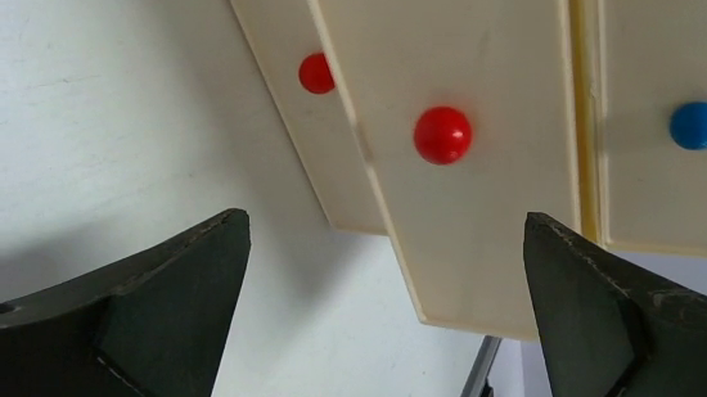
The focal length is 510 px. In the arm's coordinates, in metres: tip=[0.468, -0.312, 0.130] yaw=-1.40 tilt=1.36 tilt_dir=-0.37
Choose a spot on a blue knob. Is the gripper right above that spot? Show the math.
Blue knob: at (696, 125)
Where the gripper would land: (131, 220)
Gap right in the image ≈ 0.085 m
Gap up in the image ≈ 0.037 m
Image right, in the arm's axes = (cos(yaw), sin(yaw)) = (cos(-1.40), sin(-1.40)) = (0.170, -0.985)
Image up, in the arm's axes = (-sin(yaw), cos(yaw)) = (0.985, 0.170)
Move = gap right × image right + gap up × image up = 0.085 × (0.170, -0.985) + 0.037 × (0.985, 0.170) = (0.051, -0.077) m
Goal = tip + move = (0.468, -0.312) + (0.051, -0.077) = (0.519, -0.389) m
Length of the move = √(0.051² + (-0.077)²) = 0.092 m
Lined up (within 0.02 m)? 0.092 ≥ 0.02, so no
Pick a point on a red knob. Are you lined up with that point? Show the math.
Red knob: at (440, 134)
Where the gripper would land: (131, 220)
Gap right in the image ≈ 0.018 m
Gap up in the image ≈ 0.028 m
Image right, in the arm's axes = (cos(yaw), sin(yaw)) = (cos(-1.40), sin(-1.40)) = (0.170, -0.985)
Image up, in the arm's axes = (-sin(yaw), cos(yaw)) = (0.985, 0.170)
Move = gap right × image right + gap up × image up = 0.018 × (0.170, -0.985) + 0.028 × (0.985, 0.170) = (0.031, -0.013) m
Goal = tip + move = (0.468, -0.312) + (0.031, -0.013) = (0.499, -0.325) m
Length of the move = √(0.031² + (-0.013)²) = 0.034 m
Lined up (within 0.02 m)? 0.034 ≥ 0.02, so no
